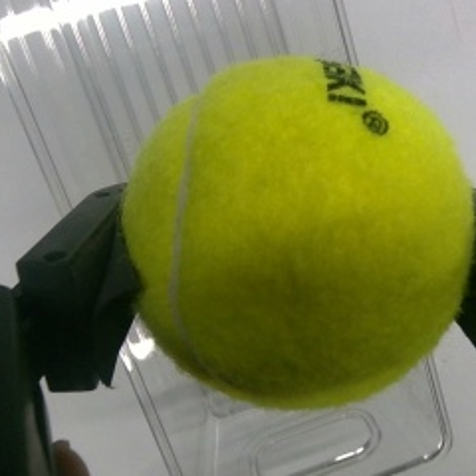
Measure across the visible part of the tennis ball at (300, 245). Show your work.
True size ≈ 5.8 cm
Opposite edges: (280, 58), (318, 405)
Size in pixels = √((318 - 280)² + (405 - 58)²) = 349 px
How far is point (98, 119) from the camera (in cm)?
19.3
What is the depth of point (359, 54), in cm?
20.1
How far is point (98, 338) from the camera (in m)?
0.07
